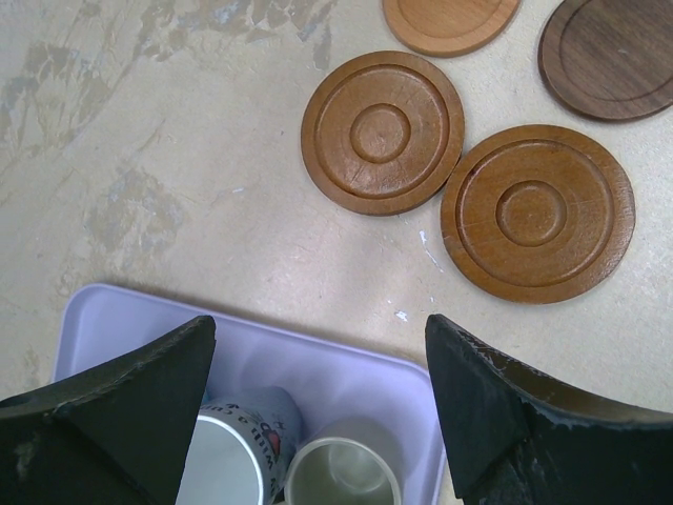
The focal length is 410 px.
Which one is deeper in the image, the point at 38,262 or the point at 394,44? the point at 38,262
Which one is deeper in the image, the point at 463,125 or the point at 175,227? the point at 175,227
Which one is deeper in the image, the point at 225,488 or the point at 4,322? the point at 4,322
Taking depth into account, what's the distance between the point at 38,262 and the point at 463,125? approximately 14.4 inches
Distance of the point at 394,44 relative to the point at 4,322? approximately 15.8 inches
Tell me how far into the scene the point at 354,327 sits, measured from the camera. approximately 11.1 inches
